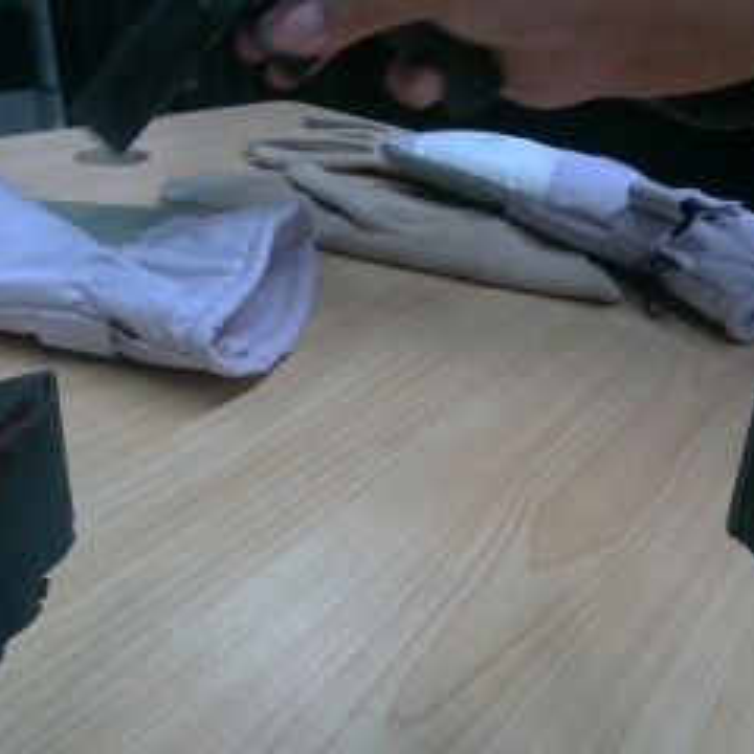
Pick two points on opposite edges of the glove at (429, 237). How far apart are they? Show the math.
Physical size ~ 22.9 cm
Edges: (202, 173), (616, 290)
Apparent size = sqrt((616 - 202)**2 + (290 - 173)**2) = 430 px
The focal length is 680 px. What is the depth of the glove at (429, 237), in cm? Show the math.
Distance = focal length * physical size / apparent size = 680 * 22.9 / 430 = 36.2 cm
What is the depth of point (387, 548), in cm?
17.8
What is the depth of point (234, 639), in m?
0.152
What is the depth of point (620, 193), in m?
0.325
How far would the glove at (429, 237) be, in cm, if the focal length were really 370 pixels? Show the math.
Distance = focal length * physical size / apparent size = 370 * 22.9 / 430 = 19.7 cm
